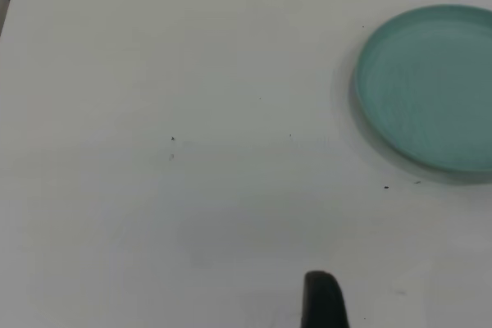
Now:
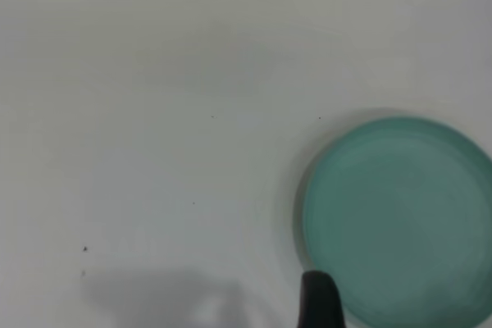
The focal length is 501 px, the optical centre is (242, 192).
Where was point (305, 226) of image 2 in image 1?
[362, 97]
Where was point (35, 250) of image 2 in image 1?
[134, 142]
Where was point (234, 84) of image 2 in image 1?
[286, 11]
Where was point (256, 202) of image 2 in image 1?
[316, 90]
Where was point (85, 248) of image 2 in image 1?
[173, 138]
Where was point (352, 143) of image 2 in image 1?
[396, 35]
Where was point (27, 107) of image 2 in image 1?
[123, 47]
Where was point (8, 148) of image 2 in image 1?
[110, 75]
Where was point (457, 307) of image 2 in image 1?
out of view
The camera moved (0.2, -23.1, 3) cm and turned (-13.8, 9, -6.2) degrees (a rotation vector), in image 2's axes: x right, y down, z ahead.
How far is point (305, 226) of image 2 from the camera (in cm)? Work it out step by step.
In image 1: (362, 97)
Lens distortion: small
Corrected for the turn = (362, 97) rotated by (13.8, -9, 6.2) degrees = (303, -22)
Disparity in y = -22 - 226 = -248 px
Pixels from centre = -22 - 192 = -214 px
Depth = (focal length · move down - pixels from centre · move ahead) / disparity = (501 · (-23.1) - (-214) · 3) / (-248) = (-11573.1 - (-642)) / (-248) = -10931.1 / (-248) = 44.1 cm
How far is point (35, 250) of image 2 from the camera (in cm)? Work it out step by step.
In image 1: (134, 142)
Lens distortion: small
Corrected for the turn = (134, 142) rotated by (13.8, -9, 6.2) degrees = (52, -9)
Disparity in y = -9 - 250 = -259 px
Pixels from centre = -9 - 192 = -201 px
Depth = (focal length · move down - pixels from centre · move ahead) / disparity = (501 · (-23.1) - (-201) · 3) / (-259) = (-11573.1 - (-603)) / (-259) = -10970.1 / (-259) = 42.4 cm
